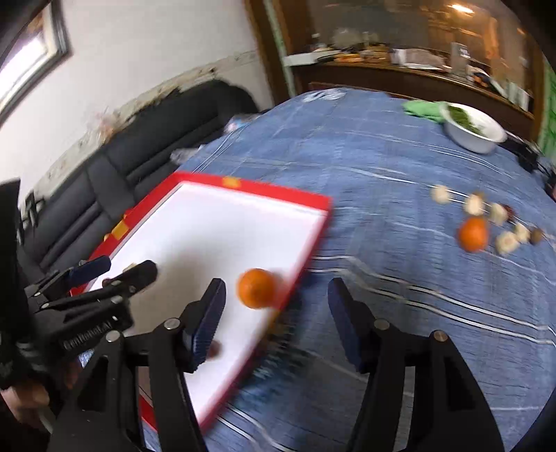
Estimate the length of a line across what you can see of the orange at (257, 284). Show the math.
Real size ≈ 3.1 cm
Opposite edges: (256, 309), (258, 268)
Size in the image = √((258 − 256)² + (309 − 268)²) = 41 px
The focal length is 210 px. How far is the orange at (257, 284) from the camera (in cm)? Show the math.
Distance from the camera = focal length × real size ÷ size in the image = 210 × 3.1 ÷ 41 = 15.9 cm
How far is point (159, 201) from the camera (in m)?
0.30
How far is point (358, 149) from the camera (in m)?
0.29
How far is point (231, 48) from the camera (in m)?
1.05
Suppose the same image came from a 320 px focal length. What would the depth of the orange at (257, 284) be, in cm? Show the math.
Distance from the camera = focal length × real size ÷ size in the image = 320 × 3.1 ÷ 41 = 24.2 cm
